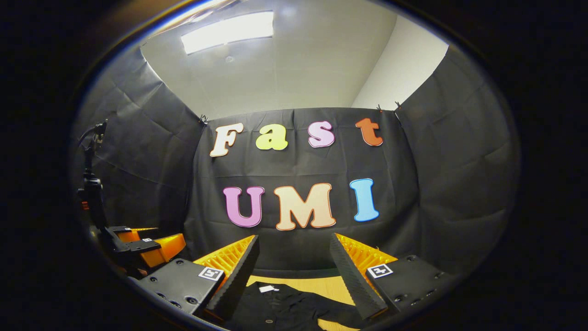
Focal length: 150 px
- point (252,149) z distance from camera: 1.073 m
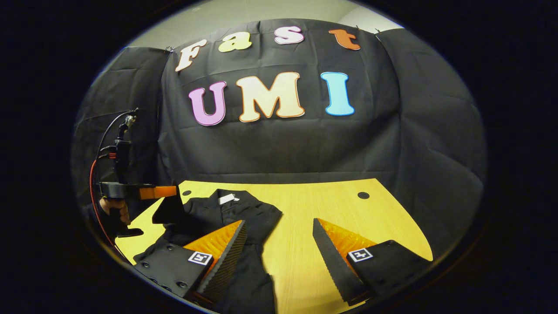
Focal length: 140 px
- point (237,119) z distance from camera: 0.777 m
